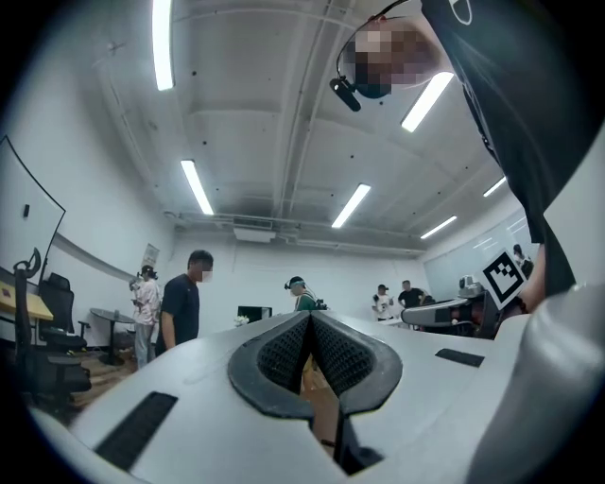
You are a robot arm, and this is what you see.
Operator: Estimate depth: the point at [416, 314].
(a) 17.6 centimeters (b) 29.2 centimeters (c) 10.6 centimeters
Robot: (a) 17.6 centimeters
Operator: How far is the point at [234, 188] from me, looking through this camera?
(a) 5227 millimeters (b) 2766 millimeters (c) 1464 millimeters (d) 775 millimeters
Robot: (b) 2766 millimeters
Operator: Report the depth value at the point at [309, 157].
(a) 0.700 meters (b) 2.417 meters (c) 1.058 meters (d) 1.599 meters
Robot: (b) 2.417 meters
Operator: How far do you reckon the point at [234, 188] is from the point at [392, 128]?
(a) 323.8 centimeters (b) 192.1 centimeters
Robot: (a) 323.8 centimeters
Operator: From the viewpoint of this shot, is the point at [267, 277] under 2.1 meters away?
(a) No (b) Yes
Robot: (a) No
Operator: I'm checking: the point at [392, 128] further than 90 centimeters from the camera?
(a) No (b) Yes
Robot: (b) Yes
